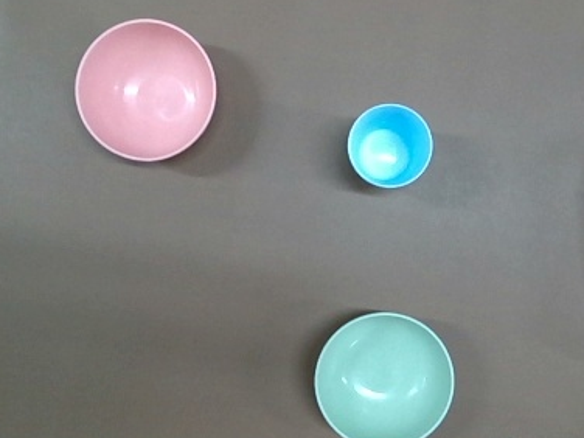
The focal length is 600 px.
From where this photo was taken, how far away is pixel x=382, y=395? Round it. Don't use digits. Answer: sixty-one centimetres
Checking: how far is pixel x=143, y=6 from my camera right now? Round it. Don't use digits. Answer: sixty-five centimetres
How distant is pixel x=236, y=260 from pixel x=382, y=395? Round it. Don't use digits. Answer: twenty-one centimetres
Distance between pixel x=106, y=202 and pixel x=561, y=114 please
Round it. Don't use digits. Answer: forty-eight centimetres
depth from camera for pixel x=561, y=114
Round it. Don't use digits. Answer: sixty-one centimetres
I want to know how far pixel x=292, y=163 is from the camera. Round it. Don't use digits. Answer: sixty-three centimetres
